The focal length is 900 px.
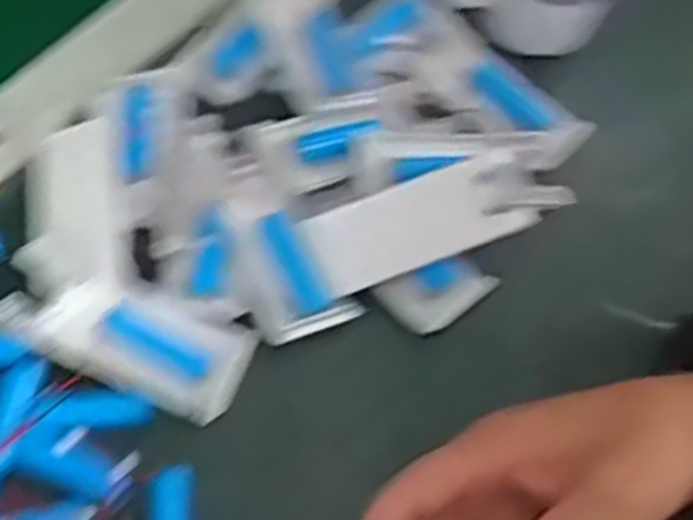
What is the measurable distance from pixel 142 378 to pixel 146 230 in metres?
0.072

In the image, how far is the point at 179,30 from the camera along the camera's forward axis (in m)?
0.477

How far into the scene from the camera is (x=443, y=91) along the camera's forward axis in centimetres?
48.0

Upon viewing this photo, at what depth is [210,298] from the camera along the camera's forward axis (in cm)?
40.4

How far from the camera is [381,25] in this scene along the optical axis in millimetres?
481

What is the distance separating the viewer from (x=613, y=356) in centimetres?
42.7

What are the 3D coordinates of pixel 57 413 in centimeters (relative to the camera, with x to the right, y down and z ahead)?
(-12.2, 6.5, 37.3)

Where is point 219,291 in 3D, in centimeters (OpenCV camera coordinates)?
(-5.8, 1.4, 40.6)

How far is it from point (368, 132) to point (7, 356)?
19.4 centimetres

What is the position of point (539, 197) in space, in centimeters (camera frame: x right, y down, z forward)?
(9.3, -3.1, 44.8)

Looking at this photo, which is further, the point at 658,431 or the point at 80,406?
the point at 80,406

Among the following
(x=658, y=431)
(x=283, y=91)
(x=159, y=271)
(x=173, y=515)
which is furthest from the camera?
(x=283, y=91)

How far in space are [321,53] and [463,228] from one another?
12.5 cm

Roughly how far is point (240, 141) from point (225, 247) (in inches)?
2.14

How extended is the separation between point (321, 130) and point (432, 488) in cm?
17.8

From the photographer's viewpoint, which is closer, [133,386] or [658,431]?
[658,431]

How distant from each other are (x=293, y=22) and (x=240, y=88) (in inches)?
1.81

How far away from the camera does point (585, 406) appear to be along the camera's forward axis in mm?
338

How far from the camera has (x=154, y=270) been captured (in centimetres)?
40.2

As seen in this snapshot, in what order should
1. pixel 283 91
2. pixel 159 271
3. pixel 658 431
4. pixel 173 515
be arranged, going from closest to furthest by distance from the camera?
pixel 658 431
pixel 173 515
pixel 159 271
pixel 283 91

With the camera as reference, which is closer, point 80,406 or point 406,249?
point 80,406

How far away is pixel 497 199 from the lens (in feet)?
1.416

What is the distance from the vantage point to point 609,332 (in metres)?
0.434
